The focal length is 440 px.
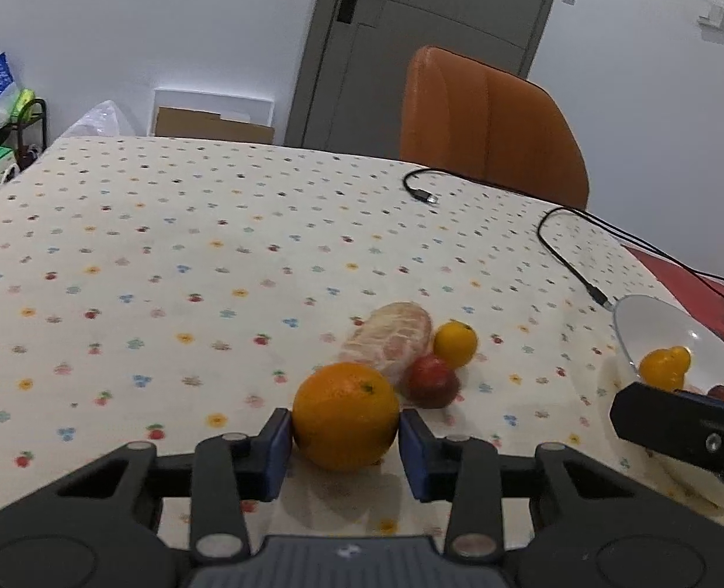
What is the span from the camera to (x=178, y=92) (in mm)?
1362

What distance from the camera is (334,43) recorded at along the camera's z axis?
4.547ft

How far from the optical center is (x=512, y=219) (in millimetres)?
456

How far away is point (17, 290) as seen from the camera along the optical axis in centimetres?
18.2

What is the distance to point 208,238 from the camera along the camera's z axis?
10.54 inches

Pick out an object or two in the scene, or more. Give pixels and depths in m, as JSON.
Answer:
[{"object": "tablecloth", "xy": [119, 277], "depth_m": 0.215}, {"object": "big orange", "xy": [345, 415], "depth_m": 0.138}]

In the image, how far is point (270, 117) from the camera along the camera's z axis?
1.497m

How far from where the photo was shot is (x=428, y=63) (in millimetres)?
542

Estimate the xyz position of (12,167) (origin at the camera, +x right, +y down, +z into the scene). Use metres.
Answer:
(-1.174, -0.449, 1.074)

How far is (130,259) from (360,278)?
0.468ft

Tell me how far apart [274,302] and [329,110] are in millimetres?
1477

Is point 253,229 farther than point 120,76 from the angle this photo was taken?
No

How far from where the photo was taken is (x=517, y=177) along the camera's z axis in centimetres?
72.4

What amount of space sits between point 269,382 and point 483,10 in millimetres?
1722

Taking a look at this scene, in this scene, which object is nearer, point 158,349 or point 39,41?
point 158,349

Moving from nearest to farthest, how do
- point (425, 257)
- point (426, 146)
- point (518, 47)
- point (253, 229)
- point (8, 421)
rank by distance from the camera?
point (8, 421) < point (253, 229) < point (425, 257) < point (426, 146) < point (518, 47)

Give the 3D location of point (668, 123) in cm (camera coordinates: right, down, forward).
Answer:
(83.8, -47.7, 90.5)
